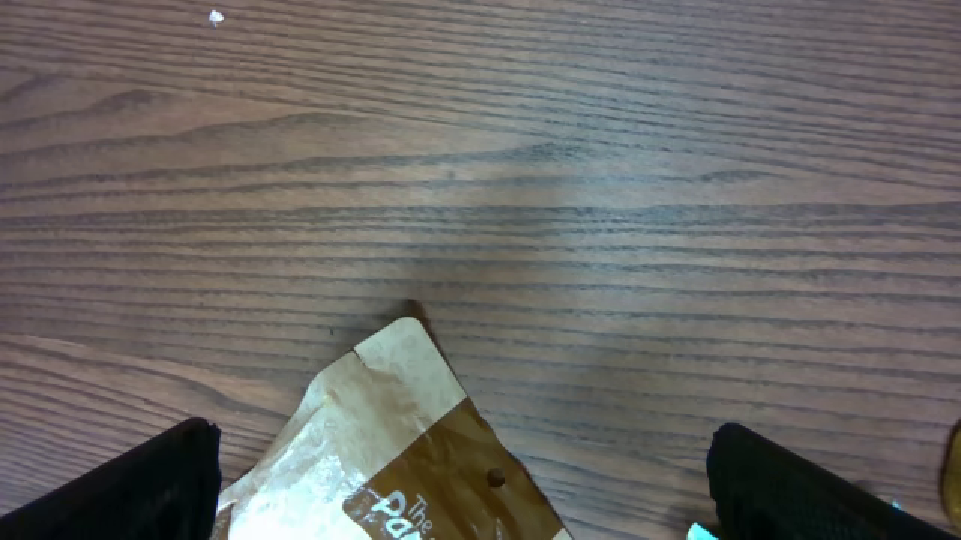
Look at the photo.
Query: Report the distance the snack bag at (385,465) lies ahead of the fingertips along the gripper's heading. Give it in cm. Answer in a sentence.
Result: It's 6.4 cm.
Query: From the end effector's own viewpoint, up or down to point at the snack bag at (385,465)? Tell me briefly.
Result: Down, in the camera frame.
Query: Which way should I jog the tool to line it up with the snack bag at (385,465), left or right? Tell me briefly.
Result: Easy: left.
